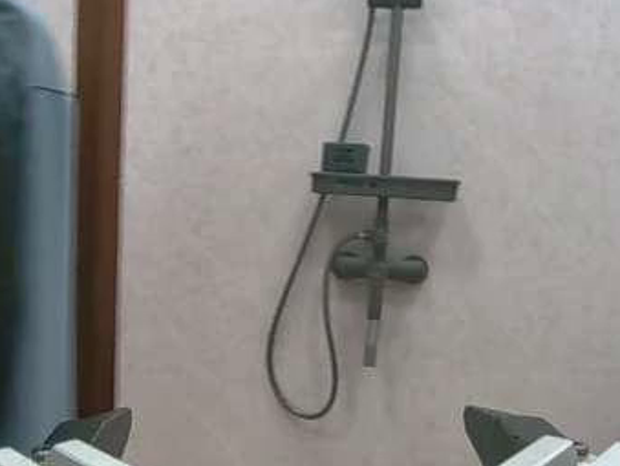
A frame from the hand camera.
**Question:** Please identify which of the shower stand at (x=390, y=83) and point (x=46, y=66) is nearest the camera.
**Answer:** point (x=46, y=66)

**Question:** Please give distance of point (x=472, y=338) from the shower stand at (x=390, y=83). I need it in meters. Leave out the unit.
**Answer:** 0.54

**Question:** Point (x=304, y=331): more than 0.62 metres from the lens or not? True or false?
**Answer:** True

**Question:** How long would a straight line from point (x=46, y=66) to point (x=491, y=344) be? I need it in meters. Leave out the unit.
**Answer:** 1.23

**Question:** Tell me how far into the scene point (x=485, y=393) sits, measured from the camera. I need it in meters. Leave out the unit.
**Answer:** 1.49

